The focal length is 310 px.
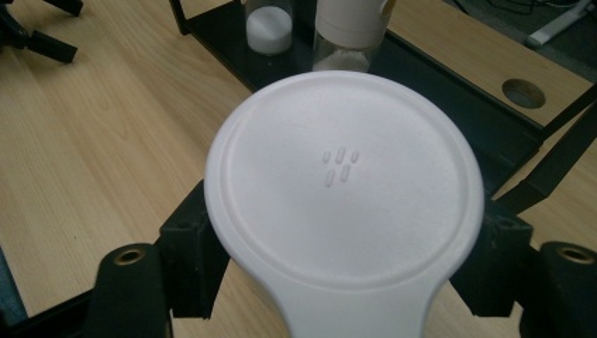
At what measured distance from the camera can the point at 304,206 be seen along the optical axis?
0.205ft

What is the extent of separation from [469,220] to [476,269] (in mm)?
19

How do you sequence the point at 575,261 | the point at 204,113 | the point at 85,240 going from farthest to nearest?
the point at 204,113 → the point at 85,240 → the point at 575,261

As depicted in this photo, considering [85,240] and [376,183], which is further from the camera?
[85,240]

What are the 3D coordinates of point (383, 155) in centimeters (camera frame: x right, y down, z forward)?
(1.9, -0.3, 6.8)

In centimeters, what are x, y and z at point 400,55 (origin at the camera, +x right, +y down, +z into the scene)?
(12.5, -13.8, 37.2)

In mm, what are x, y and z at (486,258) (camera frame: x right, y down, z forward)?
(42, 20, 68)

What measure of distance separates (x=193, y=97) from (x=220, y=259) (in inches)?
11.66

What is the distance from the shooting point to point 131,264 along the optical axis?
0.202ft

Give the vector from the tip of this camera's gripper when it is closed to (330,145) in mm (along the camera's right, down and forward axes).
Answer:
(-2, -12, -44)

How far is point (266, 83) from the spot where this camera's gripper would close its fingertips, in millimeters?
250

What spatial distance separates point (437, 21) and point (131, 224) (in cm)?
46.1

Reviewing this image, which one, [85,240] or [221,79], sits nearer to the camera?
[85,240]

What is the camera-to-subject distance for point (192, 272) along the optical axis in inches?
2.73

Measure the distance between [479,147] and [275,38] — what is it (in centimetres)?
24.4

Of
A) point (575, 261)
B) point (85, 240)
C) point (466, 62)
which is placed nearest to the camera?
point (575, 261)

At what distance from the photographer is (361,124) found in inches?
2.79

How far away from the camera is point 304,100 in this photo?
7.4 cm

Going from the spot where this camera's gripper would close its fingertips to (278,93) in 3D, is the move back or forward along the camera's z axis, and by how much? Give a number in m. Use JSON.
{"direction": "back", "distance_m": 0.037}

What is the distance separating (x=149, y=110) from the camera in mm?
329

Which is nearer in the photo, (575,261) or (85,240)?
(575,261)

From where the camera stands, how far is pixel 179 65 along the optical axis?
36.6 cm

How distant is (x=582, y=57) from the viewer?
1.390 meters

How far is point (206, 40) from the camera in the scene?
0.370 m

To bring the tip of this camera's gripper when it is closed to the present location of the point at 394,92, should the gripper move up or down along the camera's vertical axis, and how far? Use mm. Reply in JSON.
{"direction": "up", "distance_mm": 25}

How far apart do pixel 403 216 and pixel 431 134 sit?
21mm

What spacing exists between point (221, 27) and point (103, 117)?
0.177m
